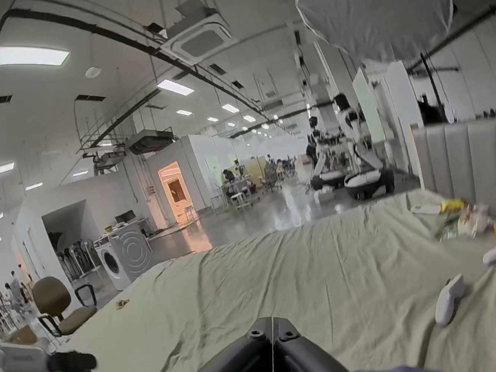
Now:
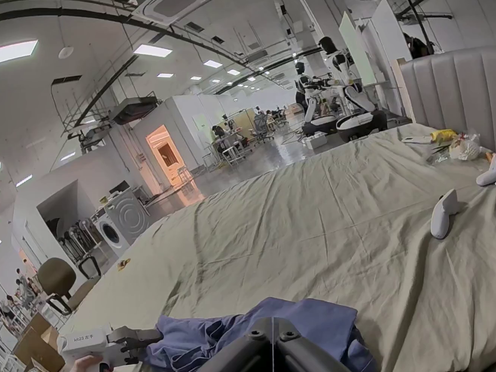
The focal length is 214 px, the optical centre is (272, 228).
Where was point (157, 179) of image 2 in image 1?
[163, 214]
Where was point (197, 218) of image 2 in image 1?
[202, 271]
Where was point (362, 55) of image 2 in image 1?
[373, 112]
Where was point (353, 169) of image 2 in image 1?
[361, 240]
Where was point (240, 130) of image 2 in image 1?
[250, 177]
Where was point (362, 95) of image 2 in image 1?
[371, 152]
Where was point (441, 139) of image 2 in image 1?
[449, 210]
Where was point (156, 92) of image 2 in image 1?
[174, 129]
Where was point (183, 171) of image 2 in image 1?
[190, 209]
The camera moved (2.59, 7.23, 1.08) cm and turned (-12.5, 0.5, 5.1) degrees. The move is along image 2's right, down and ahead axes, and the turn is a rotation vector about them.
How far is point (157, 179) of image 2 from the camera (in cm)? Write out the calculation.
Match in image 1: (163, 214)
Lens distortion: too large to triangulate
Depth by eye ≈ 756.5 cm
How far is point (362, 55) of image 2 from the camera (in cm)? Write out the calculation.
Match in image 1: (373, 112)
Lens distortion: too large to triangulate
Depth by eye ≈ 270.8 cm
